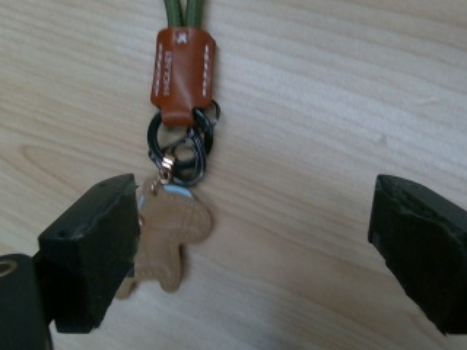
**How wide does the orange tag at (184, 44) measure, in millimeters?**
approximately 23 mm

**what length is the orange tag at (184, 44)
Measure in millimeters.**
approximately 40 mm

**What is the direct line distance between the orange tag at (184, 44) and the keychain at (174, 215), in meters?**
approximately 0.070 m

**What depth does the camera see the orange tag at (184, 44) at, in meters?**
approximately 0.127 m

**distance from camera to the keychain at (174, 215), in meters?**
approximately 0.135 m

